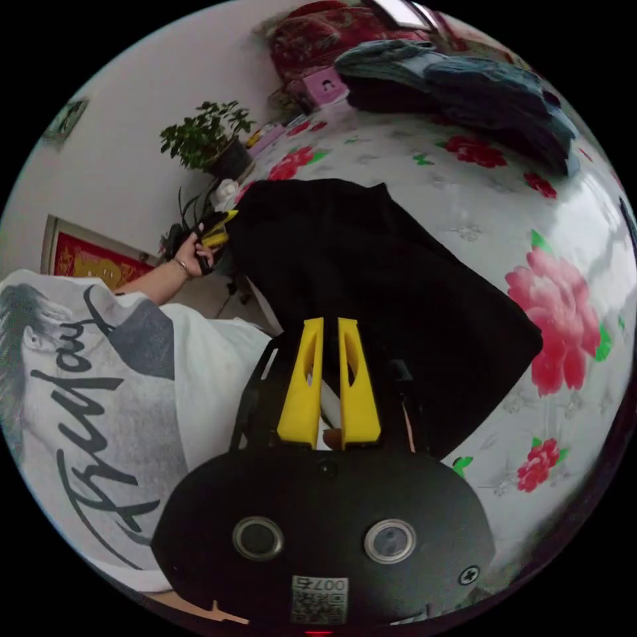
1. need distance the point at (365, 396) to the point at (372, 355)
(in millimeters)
Somewhere around 24 millimetres.
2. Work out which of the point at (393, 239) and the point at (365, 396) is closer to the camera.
Going with the point at (365, 396).
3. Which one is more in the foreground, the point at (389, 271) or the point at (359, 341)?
Looks like the point at (359, 341).
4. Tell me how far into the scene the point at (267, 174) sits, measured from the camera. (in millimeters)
Around 549 millimetres.
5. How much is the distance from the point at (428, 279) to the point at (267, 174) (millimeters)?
approx 705 millimetres
